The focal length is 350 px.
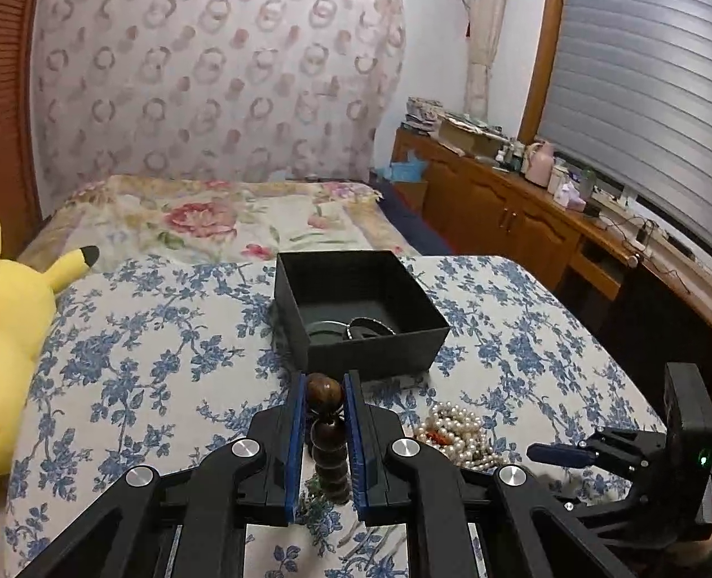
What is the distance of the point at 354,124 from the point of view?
2124 millimetres

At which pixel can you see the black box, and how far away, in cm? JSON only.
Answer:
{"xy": [371, 343], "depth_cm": 26.7}

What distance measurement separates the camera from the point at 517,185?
1.513m

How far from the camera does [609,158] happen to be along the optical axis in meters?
1.407

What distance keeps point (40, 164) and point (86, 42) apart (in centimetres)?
80.0

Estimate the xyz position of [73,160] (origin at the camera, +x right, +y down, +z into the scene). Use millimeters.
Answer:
(-1669, -795, 1464)

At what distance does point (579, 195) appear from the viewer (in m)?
1.475

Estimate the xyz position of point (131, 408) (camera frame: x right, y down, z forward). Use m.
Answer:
(-0.174, 0.095, 0.219)

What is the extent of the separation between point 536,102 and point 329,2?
1394mm

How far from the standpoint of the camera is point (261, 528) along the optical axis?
0.177m

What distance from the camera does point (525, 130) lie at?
181.4 cm

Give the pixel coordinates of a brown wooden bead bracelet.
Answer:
(326, 441)

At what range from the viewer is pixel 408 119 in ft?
7.378

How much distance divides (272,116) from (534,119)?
1633 millimetres

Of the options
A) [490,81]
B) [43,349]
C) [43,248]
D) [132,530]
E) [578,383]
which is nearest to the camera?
[132,530]

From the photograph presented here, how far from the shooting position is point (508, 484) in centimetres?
6.3

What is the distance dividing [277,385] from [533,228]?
1.510 meters

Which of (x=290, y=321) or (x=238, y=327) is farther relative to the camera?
(x=238, y=327)

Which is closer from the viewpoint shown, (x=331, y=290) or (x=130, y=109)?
(x=331, y=290)
